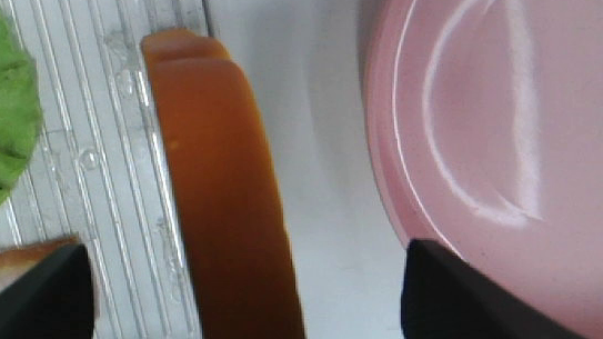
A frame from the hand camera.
1. How far are the tips of the gripper jaws from the crust located at (238, 261) in centimetres?
2.9 cm
